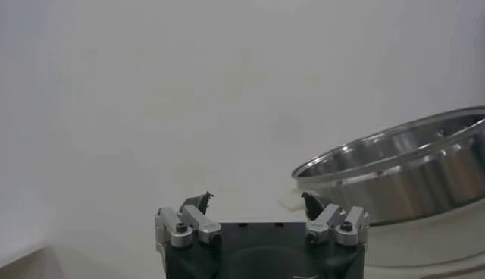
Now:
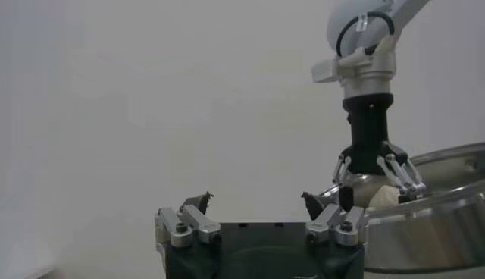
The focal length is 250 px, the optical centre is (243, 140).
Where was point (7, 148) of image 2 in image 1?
out of view
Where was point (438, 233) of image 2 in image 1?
[405, 188]
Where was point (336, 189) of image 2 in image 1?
[319, 159]
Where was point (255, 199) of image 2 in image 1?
[242, 173]
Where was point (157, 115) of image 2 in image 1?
[142, 93]
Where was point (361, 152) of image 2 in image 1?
moved
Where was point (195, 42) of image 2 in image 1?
[179, 17]
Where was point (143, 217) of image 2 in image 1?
[133, 193]
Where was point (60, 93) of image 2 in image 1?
[39, 71]
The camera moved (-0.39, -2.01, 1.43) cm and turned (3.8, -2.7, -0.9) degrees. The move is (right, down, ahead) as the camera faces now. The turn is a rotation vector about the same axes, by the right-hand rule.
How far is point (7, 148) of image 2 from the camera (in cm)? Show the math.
Match in image 1: out of view, so can't triangulate
Estimated depth ≈ 68.0 cm
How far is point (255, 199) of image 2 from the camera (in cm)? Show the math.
Match in image 1: (242, 173)
Lens distortion: small
Without the rotation = (242, 173) rotated by (-3.8, 2.7, 0.9) degrees = (253, 190)
Parallax in y = 190 - 199 = -9 px, too small to triangulate
Estimated depth ≈ 67.1 cm
